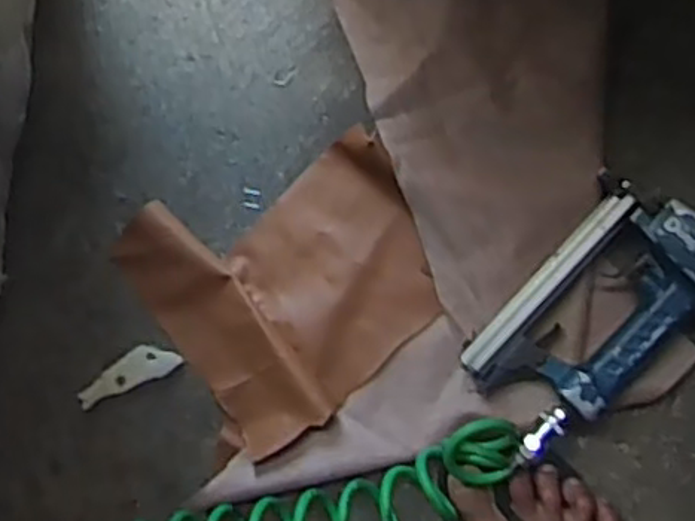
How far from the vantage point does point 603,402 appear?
2.101 feet

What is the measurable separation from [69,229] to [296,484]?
274 millimetres

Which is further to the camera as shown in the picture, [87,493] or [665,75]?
[87,493]

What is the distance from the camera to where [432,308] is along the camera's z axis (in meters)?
0.700

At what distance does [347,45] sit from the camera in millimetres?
718

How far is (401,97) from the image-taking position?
69.4 cm

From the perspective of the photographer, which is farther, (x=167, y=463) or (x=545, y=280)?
(x=167, y=463)

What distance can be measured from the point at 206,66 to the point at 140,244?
153mm

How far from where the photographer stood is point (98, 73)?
2.433ft

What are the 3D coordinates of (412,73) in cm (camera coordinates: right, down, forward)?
(5.0, -14.3, 69.4)

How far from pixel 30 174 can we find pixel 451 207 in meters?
0.340

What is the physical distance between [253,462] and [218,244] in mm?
173

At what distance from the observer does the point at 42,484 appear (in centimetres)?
74.7

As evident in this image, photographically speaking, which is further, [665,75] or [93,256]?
[93,256]

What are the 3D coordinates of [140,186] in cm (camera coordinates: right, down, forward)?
(-16.7, -5.9, 73.8)

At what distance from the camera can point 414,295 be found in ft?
2.304

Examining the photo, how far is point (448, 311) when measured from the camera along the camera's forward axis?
69.6cm

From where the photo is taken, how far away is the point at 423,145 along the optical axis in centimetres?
68.7

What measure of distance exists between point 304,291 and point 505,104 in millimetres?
211

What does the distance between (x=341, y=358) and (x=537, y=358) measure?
153 mm

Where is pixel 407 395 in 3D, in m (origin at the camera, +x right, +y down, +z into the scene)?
(0.046, 0.104, 0.702)
